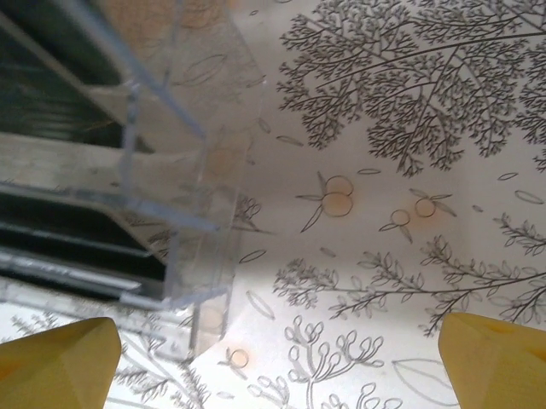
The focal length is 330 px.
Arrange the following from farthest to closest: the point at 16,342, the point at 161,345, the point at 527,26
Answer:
the point at 161,345, the point at 527,26, the point at 16,342

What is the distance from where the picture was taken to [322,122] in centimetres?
12.2

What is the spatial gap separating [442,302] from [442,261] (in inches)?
0.56

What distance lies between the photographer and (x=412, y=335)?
11.7 cm

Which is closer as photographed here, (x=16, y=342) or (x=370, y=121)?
(x=16, y=342)

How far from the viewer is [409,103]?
0.383 ft

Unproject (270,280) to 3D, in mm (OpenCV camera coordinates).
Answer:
(-2, 29, 125)

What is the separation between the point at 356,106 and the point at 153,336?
11.9 cm

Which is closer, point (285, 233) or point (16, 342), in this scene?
point (16, 342)

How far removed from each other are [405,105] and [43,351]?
12.6cm

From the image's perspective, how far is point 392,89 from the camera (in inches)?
4.63

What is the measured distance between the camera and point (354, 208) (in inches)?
4.73

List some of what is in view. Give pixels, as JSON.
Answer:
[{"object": "clear plastic rack", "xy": [184, 256]}]

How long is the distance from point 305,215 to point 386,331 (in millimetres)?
50

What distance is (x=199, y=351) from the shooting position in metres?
0.130

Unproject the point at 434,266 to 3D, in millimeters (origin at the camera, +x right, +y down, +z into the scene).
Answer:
(56, 22, 116)

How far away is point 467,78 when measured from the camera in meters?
0.113

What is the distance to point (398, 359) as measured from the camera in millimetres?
118
